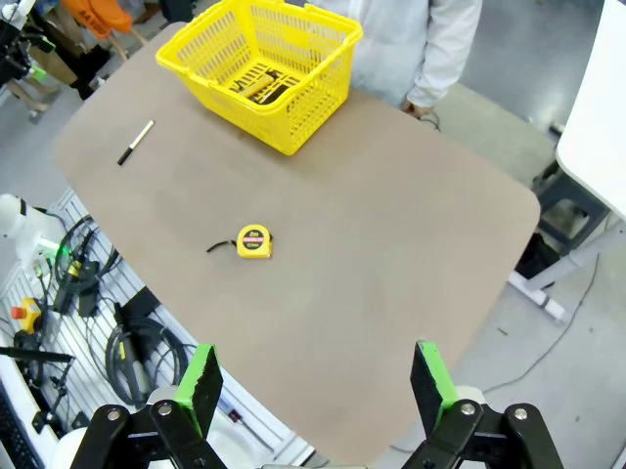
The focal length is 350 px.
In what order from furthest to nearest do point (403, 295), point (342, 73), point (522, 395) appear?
1. point (522, 395)
2. point (342, 73)
3. point (403, 295)

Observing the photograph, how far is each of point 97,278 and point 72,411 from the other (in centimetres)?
37.5

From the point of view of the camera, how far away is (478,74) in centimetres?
183.4

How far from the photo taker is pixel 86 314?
0.78m

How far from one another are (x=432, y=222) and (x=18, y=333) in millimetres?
1136

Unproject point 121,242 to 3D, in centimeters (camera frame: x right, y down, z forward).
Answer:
(-40.6, 0.1, 68.2)

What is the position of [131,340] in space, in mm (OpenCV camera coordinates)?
(-413, 224, 716)

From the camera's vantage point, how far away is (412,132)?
26.18 inches

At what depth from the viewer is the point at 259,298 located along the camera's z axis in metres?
0.60

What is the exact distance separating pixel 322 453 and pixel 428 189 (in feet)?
1.61

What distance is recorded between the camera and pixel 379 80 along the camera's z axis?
2.758 ft

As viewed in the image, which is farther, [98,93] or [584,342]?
[584,342]

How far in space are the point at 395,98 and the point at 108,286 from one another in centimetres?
91.7

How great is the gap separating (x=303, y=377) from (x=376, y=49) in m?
0.74

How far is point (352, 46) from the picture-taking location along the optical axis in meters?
0.54

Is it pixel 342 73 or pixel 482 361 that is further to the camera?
pixel 482 361

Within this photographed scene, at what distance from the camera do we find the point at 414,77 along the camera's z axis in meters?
0.84

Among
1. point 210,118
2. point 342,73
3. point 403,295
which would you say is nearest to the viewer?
point 403,295

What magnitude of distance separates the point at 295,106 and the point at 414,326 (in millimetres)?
404

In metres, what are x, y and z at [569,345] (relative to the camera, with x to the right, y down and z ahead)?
(1.158, 0.466, 1.257)

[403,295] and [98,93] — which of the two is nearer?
[403,295]

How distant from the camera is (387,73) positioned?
2.671ft

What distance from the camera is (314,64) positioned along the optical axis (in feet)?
2.28
